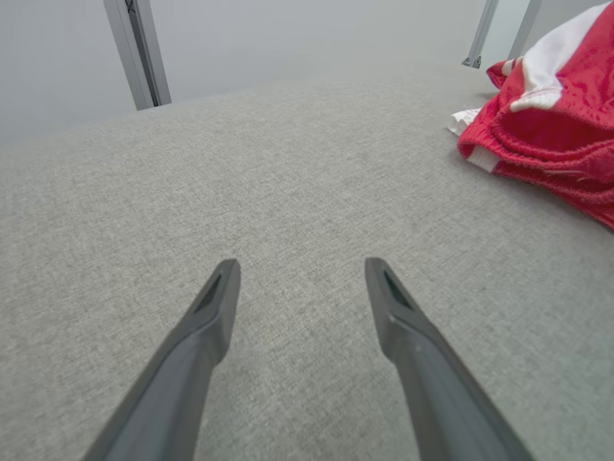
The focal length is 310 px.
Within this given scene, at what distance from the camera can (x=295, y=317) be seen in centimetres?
12.5

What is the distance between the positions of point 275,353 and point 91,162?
177 millimetres

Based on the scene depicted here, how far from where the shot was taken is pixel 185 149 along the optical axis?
8.43 inches

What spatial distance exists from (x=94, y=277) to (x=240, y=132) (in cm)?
14.6

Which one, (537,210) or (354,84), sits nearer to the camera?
(537,210)

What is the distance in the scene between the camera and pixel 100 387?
0.102 m

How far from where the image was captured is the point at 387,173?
0.209 metres

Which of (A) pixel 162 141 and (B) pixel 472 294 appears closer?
(B) pixel 472 294

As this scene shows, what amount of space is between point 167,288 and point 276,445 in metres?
0.072

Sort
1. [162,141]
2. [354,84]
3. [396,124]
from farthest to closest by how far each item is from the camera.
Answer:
[354,84] → [396,124] → [162,141]

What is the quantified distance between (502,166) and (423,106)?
140 millimetres

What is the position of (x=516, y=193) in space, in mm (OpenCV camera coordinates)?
(144, -25, 214)

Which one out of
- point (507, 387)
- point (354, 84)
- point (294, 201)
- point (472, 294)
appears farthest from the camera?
point (354, 84)

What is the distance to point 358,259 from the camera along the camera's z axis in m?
0.151

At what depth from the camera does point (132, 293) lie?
0.128 meters

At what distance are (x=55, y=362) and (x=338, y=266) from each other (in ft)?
0.366

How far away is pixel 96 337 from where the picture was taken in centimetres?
11.4

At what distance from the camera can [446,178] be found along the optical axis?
0.707ft

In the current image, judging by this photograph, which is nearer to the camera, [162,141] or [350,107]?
[162,141]

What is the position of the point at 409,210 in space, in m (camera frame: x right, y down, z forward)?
(0.059, -0.011, 0.183)

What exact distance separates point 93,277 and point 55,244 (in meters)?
0.033

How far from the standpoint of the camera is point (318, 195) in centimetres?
18.4

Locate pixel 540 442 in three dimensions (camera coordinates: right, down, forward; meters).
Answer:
(0.082, 0.074, 0.107)
